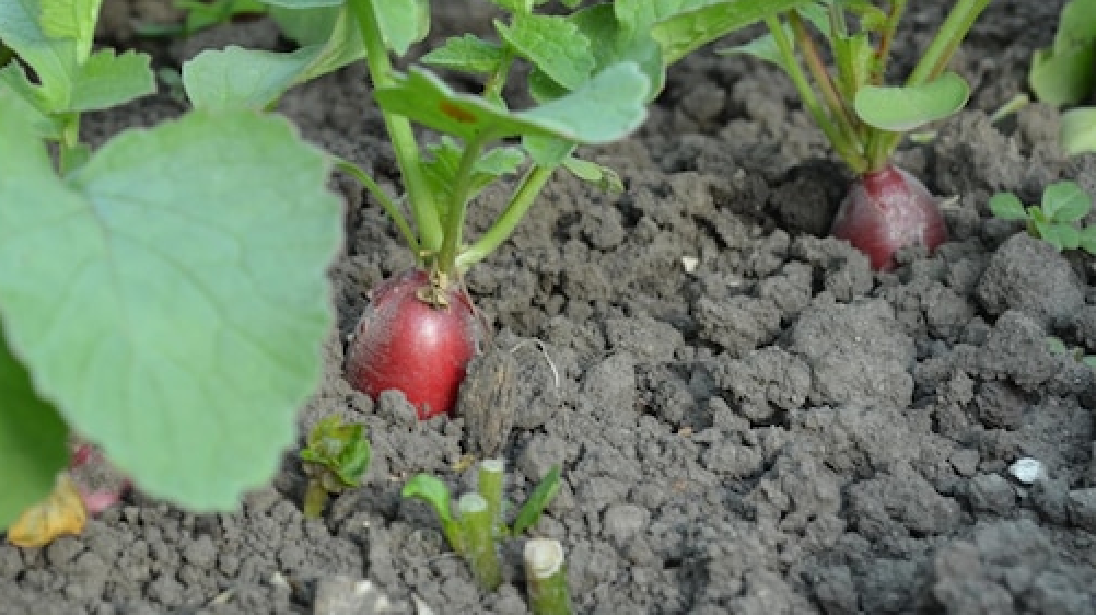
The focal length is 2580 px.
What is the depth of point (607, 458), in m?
0.522
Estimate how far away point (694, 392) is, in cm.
55.1
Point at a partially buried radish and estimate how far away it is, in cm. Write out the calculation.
Location: (414, 342)
Edge pixels: (399, 390), (436, 279)
Size in pixels = sqrt((436 - 399)**2 + (390 - 279)**2) = 117 px
True size ~ 2.5 cm
Distance = focal length * true size / size in pixels = 2580 * 2.5 / 117 = 55.1 cm
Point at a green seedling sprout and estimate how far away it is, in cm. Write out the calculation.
Location: (482, 515)
Edge pixels: (403, 497), (539, 517)
Size in pixels = sqrt((539 - 403)**2 + (517 - 497)**2) = 137 px
True size ~ 2.6 cm
Distance = focal length * true size / size in pixels = 2580 * 2.6 / 137 = 49.0 cm
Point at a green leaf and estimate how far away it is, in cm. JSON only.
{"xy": [156, 285], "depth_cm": 43.0}
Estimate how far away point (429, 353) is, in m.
0.535
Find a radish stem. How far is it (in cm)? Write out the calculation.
Location: (480, 539)
Edge pixels: (469, 493), (491, 589)
Size in pixels = sqrt((491 - 469)**2 + (589 - 493)**2) = 98 px
True size ~ 1.9 cm
Distance = focal length * true size / size in pixels = 2580 * 1.9 / 98 = 50.0 cm
